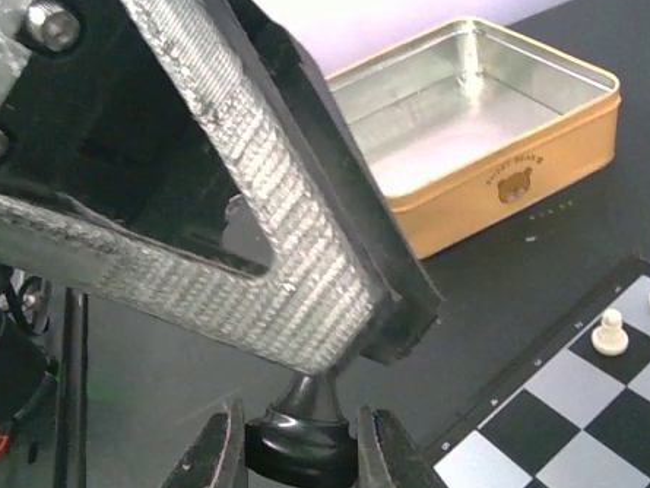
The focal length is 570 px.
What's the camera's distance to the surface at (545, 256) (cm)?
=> 36.3 cm
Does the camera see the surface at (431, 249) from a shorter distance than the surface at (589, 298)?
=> no
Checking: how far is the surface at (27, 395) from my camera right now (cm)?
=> 34.7 cm
